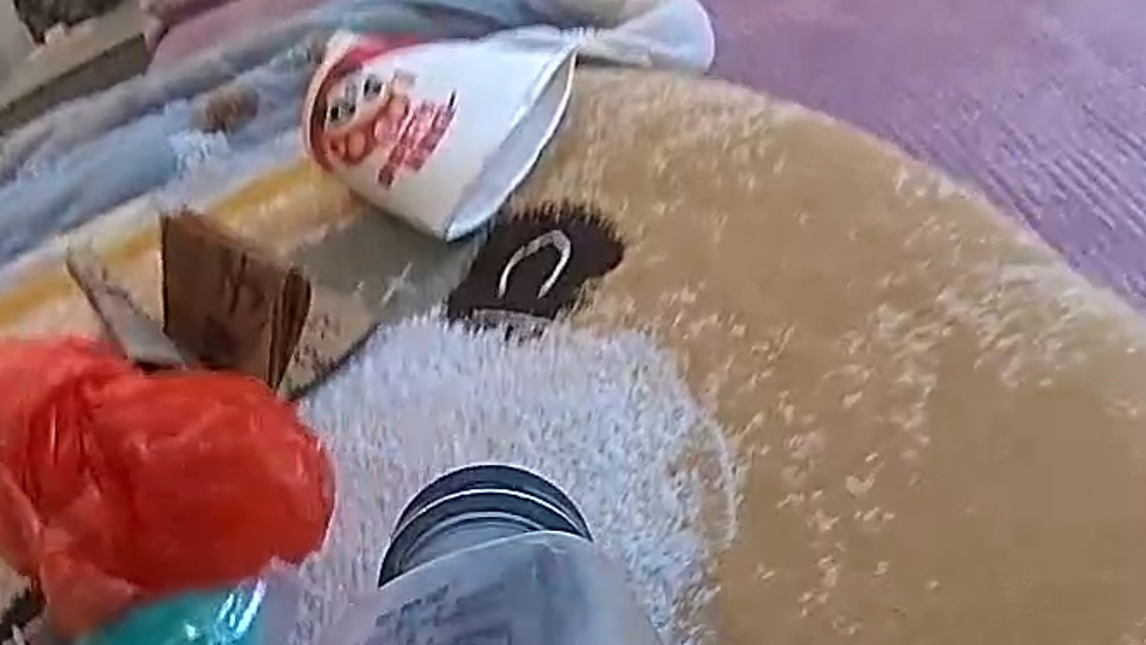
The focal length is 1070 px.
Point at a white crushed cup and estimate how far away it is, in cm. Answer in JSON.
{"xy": [438, 130], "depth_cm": 32.3}
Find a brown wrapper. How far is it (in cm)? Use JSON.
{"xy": [230, 303], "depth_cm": 30.8}
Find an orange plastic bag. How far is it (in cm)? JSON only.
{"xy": [127, 467], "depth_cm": 23.7}
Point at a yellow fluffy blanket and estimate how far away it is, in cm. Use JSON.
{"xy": [922, 433], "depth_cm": 22.2}
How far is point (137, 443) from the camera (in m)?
0.237
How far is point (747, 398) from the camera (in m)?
0.247
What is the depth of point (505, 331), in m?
0.296
